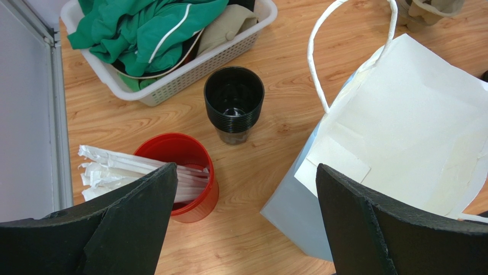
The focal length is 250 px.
Q: Camera's-eye view: which sideways move, left or right, would carry the gripper clear of the red cup seen at (172, 147)?
A. right
B. left
A: A
Q: Looking through the wrist camera, on which side of the gripper would you find the red cup seen at (172, 147): left or right?
A. left
B. right
A: A
Q: Scanning the photo from top to bottom, do you reach the red cup seen at (172, 147) before the black open-topped cup seen at (234, 88)?
A. no
B. yes
A: A
